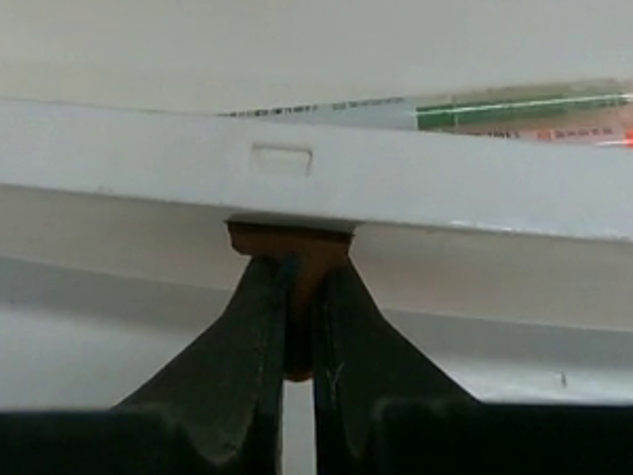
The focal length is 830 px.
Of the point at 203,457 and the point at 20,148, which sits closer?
the point at 203,457

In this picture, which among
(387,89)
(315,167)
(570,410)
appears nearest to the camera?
(570,410)

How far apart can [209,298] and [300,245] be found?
0.442ft

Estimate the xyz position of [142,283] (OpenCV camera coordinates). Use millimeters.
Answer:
(-56, 14, 267)

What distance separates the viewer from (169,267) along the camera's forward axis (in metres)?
0.181

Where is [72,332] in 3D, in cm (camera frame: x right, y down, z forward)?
(-7.7, 2.9, 26.5)

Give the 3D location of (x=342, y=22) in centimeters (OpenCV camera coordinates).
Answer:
(0.8, -6.7, 25.2)

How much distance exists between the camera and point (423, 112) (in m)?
0.245

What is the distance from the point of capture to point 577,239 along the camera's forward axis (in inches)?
4.90

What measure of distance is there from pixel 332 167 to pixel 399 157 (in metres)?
0.010

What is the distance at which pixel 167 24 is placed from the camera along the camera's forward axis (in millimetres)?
256

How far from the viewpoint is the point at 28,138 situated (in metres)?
0.135

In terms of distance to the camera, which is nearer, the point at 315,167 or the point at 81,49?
the point at 315,167

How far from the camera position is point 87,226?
0.157 meters

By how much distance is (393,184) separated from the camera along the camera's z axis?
126 mm

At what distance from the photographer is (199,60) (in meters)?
0.253

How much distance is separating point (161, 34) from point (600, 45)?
13.5 cm

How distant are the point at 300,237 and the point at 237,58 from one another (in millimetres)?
132

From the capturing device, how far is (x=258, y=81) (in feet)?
0.824

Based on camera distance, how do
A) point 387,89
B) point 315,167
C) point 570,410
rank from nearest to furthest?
point 570,410, point 315,167, point 387,89

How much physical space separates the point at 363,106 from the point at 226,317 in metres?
0.143

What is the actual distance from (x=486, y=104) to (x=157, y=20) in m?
0.106
